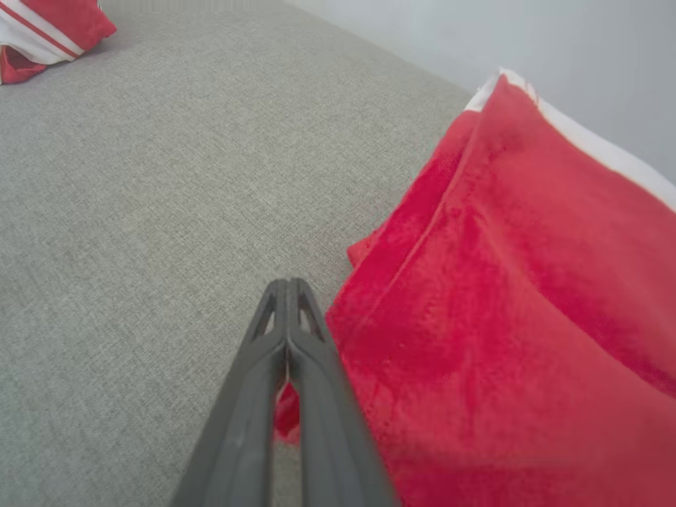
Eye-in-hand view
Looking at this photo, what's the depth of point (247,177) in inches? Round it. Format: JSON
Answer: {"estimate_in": 8}
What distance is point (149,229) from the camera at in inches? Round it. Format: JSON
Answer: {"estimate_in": 7}
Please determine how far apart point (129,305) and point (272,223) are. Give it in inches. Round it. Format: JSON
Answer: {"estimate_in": 3}
